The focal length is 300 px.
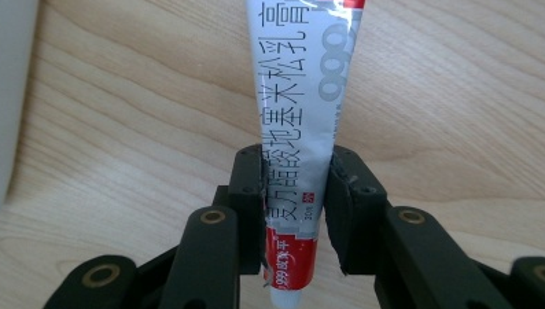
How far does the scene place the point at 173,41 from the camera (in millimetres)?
113

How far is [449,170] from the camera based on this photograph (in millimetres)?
127

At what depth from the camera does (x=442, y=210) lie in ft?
0.433

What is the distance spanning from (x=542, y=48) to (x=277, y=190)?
11.4 cm

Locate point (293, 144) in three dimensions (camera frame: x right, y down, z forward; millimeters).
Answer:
(6, -3, 86)

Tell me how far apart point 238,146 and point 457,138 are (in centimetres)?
9.1

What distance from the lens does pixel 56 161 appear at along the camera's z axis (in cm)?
12.8

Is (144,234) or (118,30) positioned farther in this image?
(144,234)

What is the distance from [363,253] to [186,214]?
0.083 meters

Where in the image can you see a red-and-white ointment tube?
[302,92]

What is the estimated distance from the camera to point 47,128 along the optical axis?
4.87 inches

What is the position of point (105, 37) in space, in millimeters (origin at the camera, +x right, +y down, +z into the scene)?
(-64, -45, 113)

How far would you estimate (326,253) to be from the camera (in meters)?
0.138

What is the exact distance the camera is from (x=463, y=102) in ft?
0.389

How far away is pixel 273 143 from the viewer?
0.087 metres

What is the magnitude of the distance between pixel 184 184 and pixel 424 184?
0.104 meters
